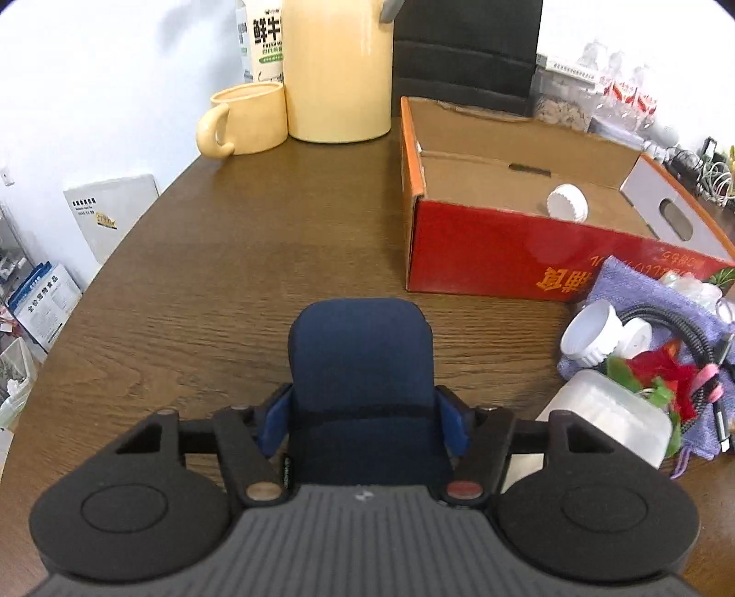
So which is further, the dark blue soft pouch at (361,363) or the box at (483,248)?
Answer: The box
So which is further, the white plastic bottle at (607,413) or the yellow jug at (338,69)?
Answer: The yellow jug
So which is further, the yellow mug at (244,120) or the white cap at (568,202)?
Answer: The yellow mug
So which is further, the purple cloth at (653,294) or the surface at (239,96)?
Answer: The surface at (239,96)
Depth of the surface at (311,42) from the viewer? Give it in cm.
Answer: 29.7 cm
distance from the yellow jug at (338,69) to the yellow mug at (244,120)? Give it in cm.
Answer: 12.5 cm
